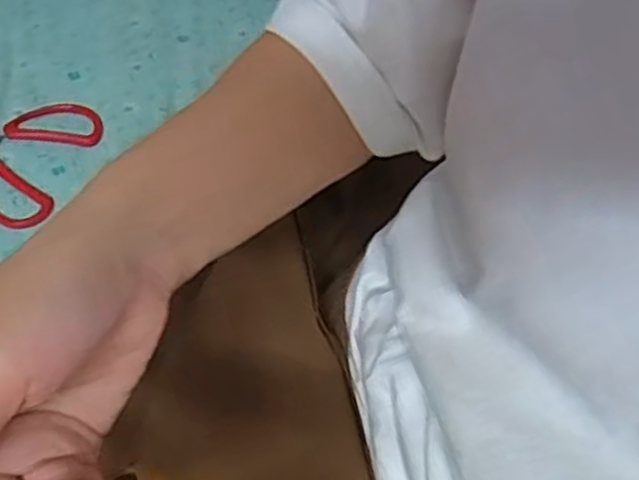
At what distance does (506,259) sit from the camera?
282 millimetres

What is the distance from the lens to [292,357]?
47.6cm

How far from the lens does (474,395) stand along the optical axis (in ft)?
1.13

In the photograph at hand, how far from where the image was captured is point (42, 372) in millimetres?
212

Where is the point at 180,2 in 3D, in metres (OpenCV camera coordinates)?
(-0.151, -0.254, 0.777)

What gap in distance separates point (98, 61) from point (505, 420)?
0.55 metres

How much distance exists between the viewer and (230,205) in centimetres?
30.1

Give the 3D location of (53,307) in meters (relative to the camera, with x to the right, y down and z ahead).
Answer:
(-0.082, 0.021, 0.219)

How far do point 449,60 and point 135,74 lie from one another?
0.46 meters

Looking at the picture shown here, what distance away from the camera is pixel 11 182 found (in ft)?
2.06

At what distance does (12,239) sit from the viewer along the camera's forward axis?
60.1 cm

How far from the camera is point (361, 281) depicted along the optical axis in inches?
19.43

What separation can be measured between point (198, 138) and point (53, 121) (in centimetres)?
42.4

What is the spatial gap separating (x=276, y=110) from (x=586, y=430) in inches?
7.33

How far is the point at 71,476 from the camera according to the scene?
232 mm

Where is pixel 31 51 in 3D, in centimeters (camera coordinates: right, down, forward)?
(-28.7, -18.7, 70.8)
